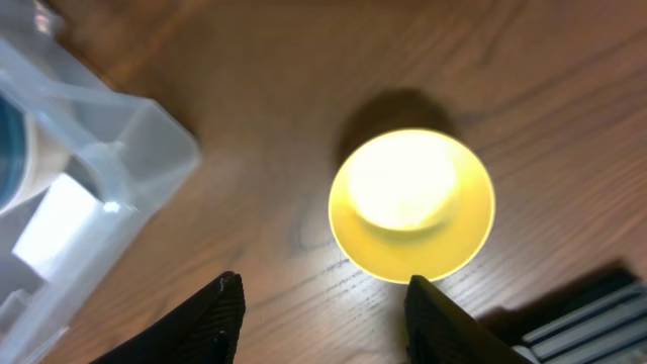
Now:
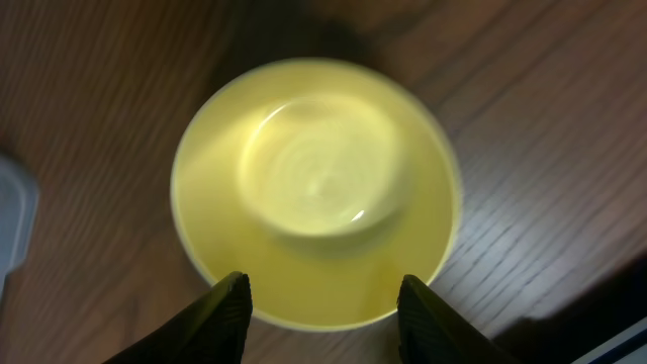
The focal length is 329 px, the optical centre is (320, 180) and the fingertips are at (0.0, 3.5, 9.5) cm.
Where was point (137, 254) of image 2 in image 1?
[257, 216]
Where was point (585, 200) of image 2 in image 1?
[554, 238]
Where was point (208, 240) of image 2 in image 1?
[334, 214]
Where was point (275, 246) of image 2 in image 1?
[361, 229]
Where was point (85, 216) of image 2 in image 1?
[229, 182]
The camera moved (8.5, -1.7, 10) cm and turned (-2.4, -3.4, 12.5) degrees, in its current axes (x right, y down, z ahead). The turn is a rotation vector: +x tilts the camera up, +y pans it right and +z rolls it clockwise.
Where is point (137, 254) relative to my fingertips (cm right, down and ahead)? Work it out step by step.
Match in image 1: (257, 216)
Lens distortion: small
With the camera's turn undone = (257, 216) rotated by (2.4, 3.4, -12.5) degrees = (285, 212)
Disparity in x = 285 - 137 = 148 px
Pixels from centre = 285 - 320 = -35 px
Depth = (focal length * move right - pixels from centre * move ahead) / disparity = (329 * 8.5 - (-35) * 10) / 148 = (2796.5 - (-350)) / 148 = 3146.5 / 148 = 21.3 cm
Right of the camera = (x - centre x) * depth / focal length = (137 - 320) * 21.3 / 329 = -11.8 cm
Down from the camera = (y - centre y) * depth / focal length = (254 - 180) * 21.3 / 329 = 4.8 cm
Offset = (right, down, depth) - fingertips = (-11.8, 4.8, 21.3) - (0.0, 3.5, 9.5) = (-11.8, 1.3, 11.8) cm
Between the fingers? no
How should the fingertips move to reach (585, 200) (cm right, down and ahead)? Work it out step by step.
Match in image 1: (554, 238)
Lens distortion: small
With the camera's turn undone = (554, 238) rotated by (2.4, 3.4, -12.5) degrees = (590, 170)
Disparity in y = 170 - 200 = -30 px
Pixels from centre = 170 - 180 = -10 px
Depth = (focal length * move down - pixels from centre * move ahead) / disparity = (329 * (-1.7) - (-10) * 10) / (-30) = (-559.3 - (-100)) / (-30) = -459.3 / (-30) = 15.3 cm
Right of the camera ~ 12.5 cm
Down from the camera ~ 0.9 cm
Offset = (right, down, depth) - fingertips = (12.5, 0.9, 15.3) - (0.0, 3.5, 9.5) = (12.5, -2.6, 5.8) cm
Between the fingers? no
